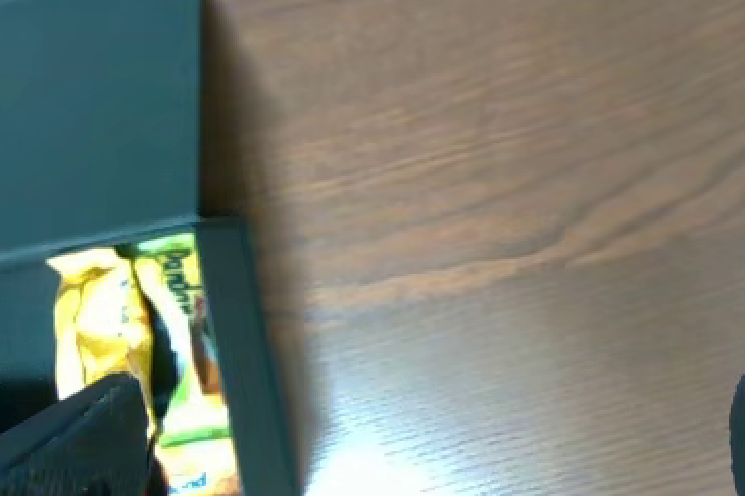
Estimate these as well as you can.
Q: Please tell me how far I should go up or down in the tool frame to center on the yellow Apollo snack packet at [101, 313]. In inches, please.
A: Down 5.9 inches
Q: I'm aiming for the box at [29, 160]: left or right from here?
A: Left
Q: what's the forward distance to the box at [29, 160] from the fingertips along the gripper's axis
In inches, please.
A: 10.0 inches
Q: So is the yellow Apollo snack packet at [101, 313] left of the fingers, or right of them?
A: Left
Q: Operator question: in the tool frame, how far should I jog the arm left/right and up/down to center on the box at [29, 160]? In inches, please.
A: Left 8.6 inches / down 2.6 inches
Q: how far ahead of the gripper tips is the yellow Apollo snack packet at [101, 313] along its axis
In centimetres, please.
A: 23.2 centimetres
